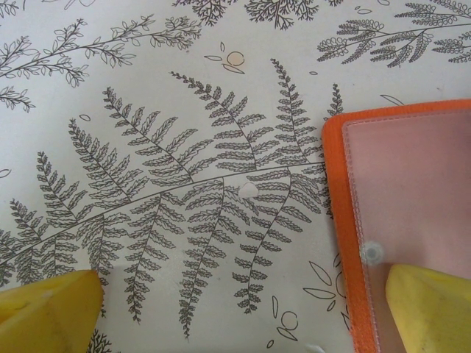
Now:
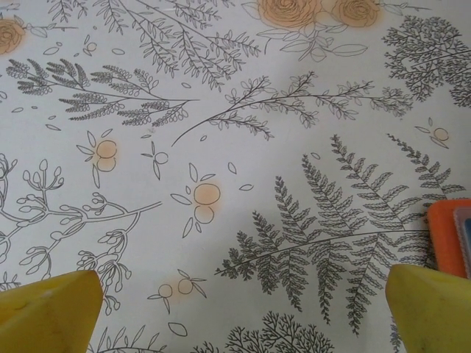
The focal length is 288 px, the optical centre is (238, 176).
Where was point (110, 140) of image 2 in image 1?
out of view
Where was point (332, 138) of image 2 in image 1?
[104, 92]
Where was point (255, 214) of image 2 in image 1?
[13, 203]
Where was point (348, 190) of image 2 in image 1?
[124, 149]
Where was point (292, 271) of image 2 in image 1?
[59, 262]
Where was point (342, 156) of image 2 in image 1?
[117, 110]
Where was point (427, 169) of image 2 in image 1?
[220, 103]
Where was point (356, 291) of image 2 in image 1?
[136, 269]
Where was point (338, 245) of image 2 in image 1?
[113, 218]
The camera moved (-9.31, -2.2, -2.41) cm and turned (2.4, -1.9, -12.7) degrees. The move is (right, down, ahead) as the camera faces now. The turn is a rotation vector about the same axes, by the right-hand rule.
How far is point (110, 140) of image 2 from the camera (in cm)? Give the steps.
Same point in image 1: out of view, so can't triangulate
Estimated depth ≈ 15.0 cm
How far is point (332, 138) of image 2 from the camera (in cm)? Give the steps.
Same point in image 1: (104, 92)
Lens distortion: small
With the camera's turn undone = (104, 92) rotated by (-2.4, 1.9, 12.7) degrees = (137, 80)
Shift in x = 137 − 332 = -195 px
Pixels from centre = 137 − 238 = -101 px
Depth = (focal length × move right − pixels from centre × move ahead) / shift = (288 × (-9.31) − (-101) × (-2.41)) / (-195) = (-2681.28 − 243.41) / (-195) = -2924.69 / (-195) = 15.0 cm
